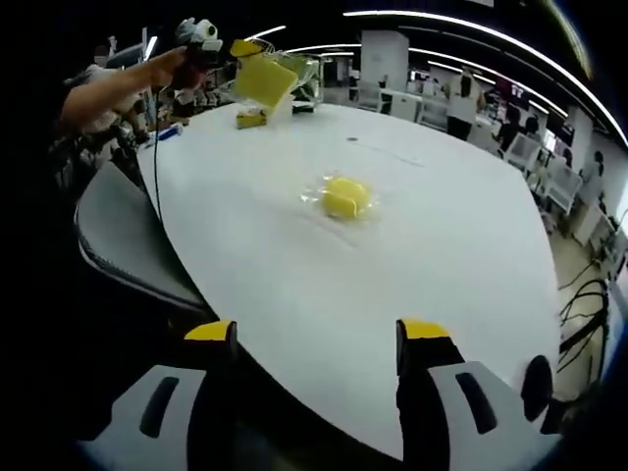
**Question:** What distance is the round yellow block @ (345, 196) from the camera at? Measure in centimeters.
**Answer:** About 31.6 centimeters.

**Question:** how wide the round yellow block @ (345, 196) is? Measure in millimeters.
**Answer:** About 71 millimeters.

